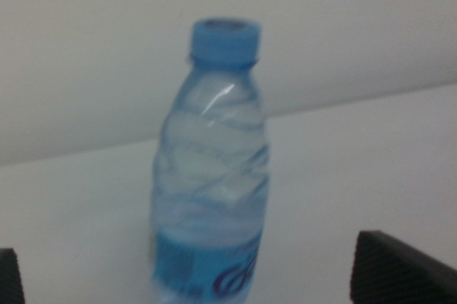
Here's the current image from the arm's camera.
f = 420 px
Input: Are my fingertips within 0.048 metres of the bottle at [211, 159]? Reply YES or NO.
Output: NO
